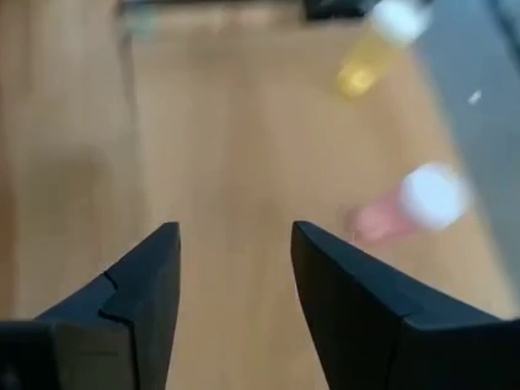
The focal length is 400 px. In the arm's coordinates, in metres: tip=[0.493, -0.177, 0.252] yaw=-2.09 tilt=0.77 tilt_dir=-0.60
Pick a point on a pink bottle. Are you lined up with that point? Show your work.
Pink bottle: pixel (427, 203)
Spot straight below the gripper: (208, 285)
Offset right in the picture ≈ 0.088 m
Offset up in the picture ≈ 0.027 m
Picture right, in the arm's axes = (cos(yaw), sin(yaw)) = (cos(-2.09), sin(-2.09)) = (-0.496, -0.868)
Picture up, in the arm's axes = (-sin(yaw), cos(yaw)) = (0.868, -0.496)
Move = offset right * picture right + offset up * picture up = 0.088 * (-0.496, -0.868) + 0.027 * (0.868, -0.496) = (-0.020, -0.090) m
New position = tip + move = (0.493, -0.177) + (-0.020, -0.090) = (0.473, -0.267) m
Distance to move = sqrt((-0.020)^2 + (-0.090)^2) = 0.092 m
Lined up (within 0.02 m)? 0.092 >= 0.02, so no
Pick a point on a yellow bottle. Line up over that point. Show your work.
Yellow bottle: pixel (397, 21)
Spot straight below the gripper: (208, 285)
Offset right in the picture ≈ 0.093 m
Offset up in the picture ≈ 0.126 m
Picture right, in the arm's axes = (cos(yaw), sin(yaw)) = (cos(-2.09), sin(-2.09)) = (-0.496, -0.868)
Picture up, in the arm's axes = (-sin(yaw), cos(yaw)) = (0.868, -0.496)
Move = offset right * picture right + offset up * picture up = 0.093 * (-0.496, -0.868) + 0.126 * (0.868, -0.496) = (0.063, -0.143) m
New position = tip + move = (0.493, -0.177) + (0.063, -0.143) = (0.556, -0.320) m
Distance to move = sqrt(0.063^2 + (-0.143)^2) = 0.156 m
Lined up already (within 0.02 m)? 0.156 >= 0.02, so no
